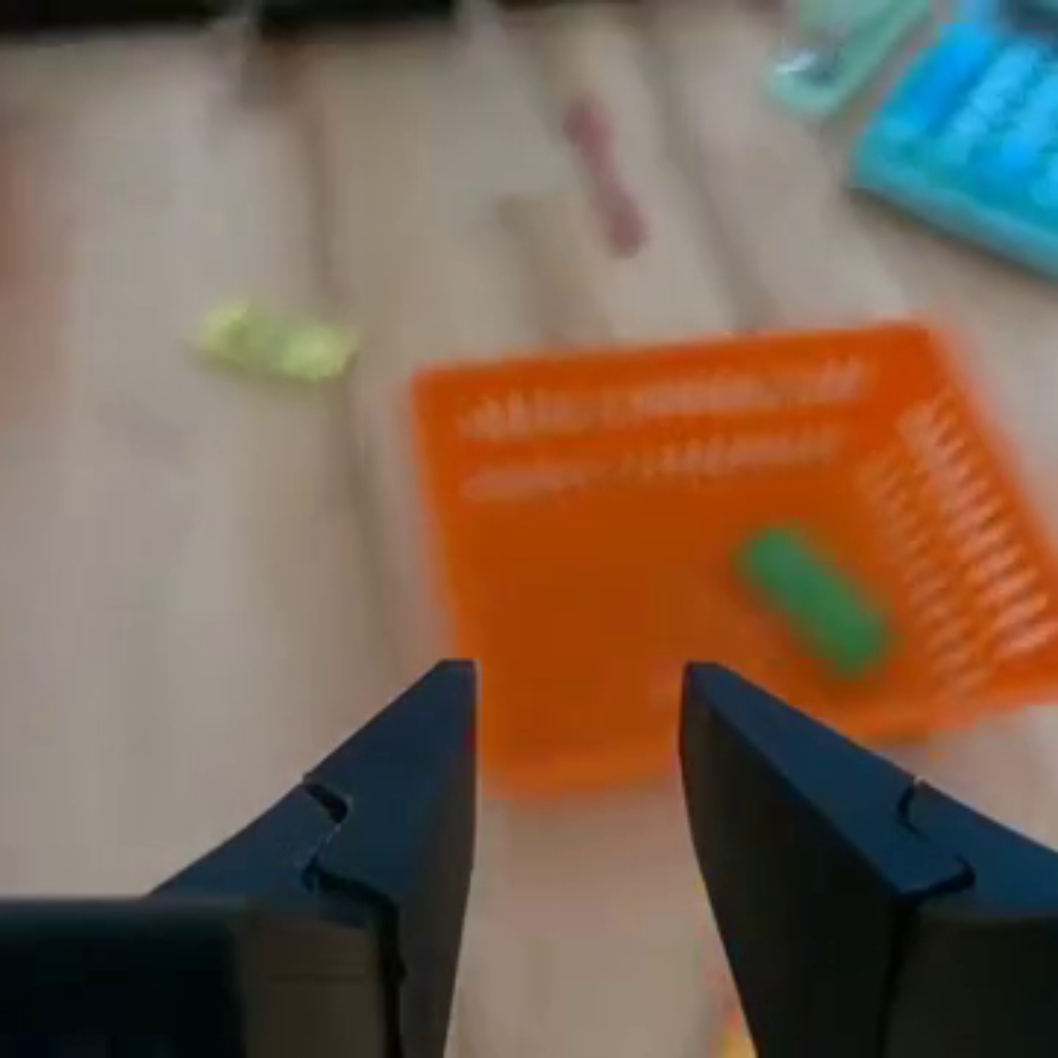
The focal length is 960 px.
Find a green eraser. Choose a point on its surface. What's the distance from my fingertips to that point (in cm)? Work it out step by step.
Where the fingertips would meet: at (594, 698), depth ~ 10.9 cm
Green eraser: at (809, 598), depth ~ 27.3 cm
Ahead = object depth - fingertip depth = 27.3 - 10.9 = 16.4 cm
Right of the fingertips ~ 7.8 cm
Down from the fingertips ~ -0.1 cm
Total distance = sqrt(ahead**2 + right**2 + down**2) = sqrt(16.4**2 + 7.8**2 + (-0.1)**2) = 18.2 cm
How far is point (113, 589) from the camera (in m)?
0.274
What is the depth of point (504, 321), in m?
0.338
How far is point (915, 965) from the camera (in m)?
0.060
